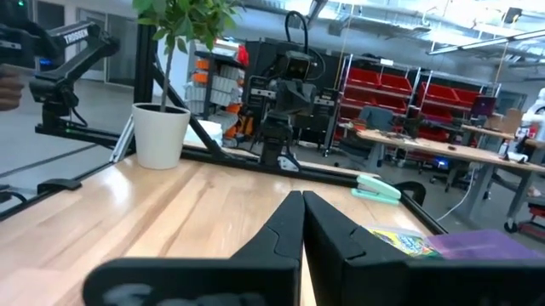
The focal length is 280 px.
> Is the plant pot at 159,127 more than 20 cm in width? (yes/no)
no
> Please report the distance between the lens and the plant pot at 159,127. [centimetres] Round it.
61 cm
